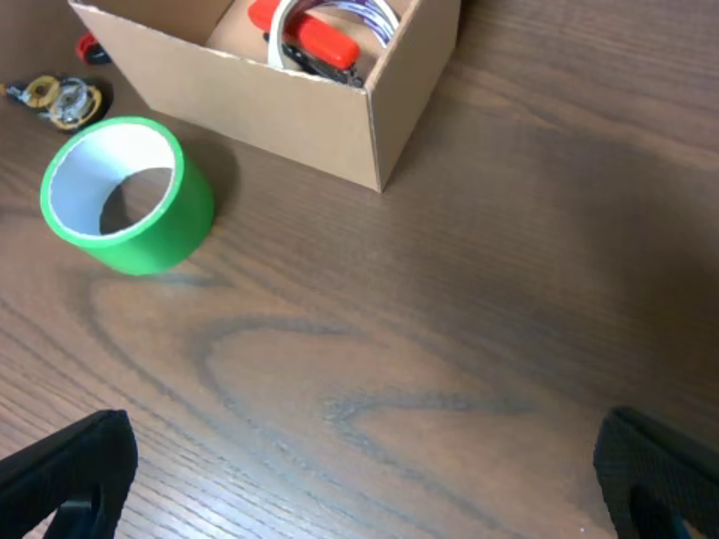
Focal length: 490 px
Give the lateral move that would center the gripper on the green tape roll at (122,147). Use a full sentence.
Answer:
The lateral shift required before the jaws line up with the green tape roll at (122,147) is 160 millimetres left.
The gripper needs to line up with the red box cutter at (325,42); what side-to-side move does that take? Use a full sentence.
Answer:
The lateral offset of the red box cutter at (325,42) from the gripper fingertips is 26 millimetres left.
